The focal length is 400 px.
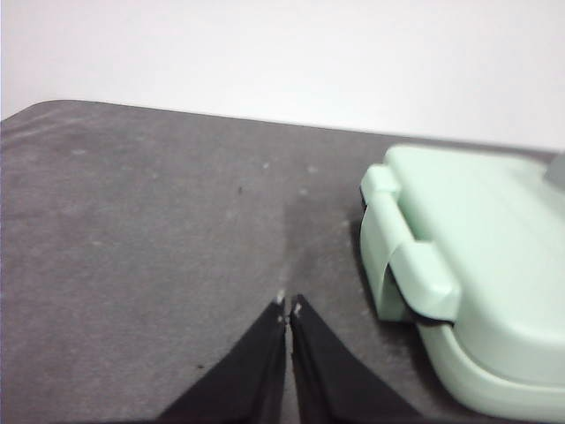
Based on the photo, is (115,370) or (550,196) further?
(550,196)

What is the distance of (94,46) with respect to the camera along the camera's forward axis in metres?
0.651

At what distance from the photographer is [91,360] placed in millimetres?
251

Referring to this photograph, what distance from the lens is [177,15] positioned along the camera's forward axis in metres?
0.630

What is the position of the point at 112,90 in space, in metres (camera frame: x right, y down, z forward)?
(-0.300, -0.207, 0.685)

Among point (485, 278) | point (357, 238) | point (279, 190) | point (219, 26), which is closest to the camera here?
point (485, 278)

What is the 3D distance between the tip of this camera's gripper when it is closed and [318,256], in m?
0.254

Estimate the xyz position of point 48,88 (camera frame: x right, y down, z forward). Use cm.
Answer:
(-40.8, -21.0, 68.2)

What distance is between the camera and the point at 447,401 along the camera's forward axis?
10.09 inches

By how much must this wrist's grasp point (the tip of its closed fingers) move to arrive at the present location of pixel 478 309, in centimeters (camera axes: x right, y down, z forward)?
(10.2, 2.3, 9.6)

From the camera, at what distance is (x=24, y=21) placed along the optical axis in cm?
63.0

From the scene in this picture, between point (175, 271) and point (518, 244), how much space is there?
256mm

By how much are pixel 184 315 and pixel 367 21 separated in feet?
1.808

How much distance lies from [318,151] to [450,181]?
0.979ft

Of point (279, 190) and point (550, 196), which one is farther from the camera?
point (279, 190)

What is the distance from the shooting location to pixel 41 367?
24.3cm

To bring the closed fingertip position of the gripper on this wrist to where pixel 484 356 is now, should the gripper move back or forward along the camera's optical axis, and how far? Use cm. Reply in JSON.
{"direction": "forward", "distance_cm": 9.2}

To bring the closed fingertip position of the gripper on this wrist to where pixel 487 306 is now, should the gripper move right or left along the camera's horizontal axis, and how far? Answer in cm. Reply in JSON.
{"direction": "right", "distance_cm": 10.5}

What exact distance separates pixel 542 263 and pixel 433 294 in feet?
0.242

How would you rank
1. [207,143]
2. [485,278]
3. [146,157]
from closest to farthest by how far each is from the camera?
1. [485,278]
2. [146,157]
3. [207,143]

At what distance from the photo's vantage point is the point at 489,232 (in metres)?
0.272

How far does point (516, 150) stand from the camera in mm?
727

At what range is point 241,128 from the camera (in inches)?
26.44

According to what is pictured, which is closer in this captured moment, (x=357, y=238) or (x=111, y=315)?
(x=111, y=315)

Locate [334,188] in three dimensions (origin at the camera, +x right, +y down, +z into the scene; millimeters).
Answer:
(57, -30, 508)

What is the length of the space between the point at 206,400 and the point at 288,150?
1.805ft

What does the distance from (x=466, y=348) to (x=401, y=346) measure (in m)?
0.072
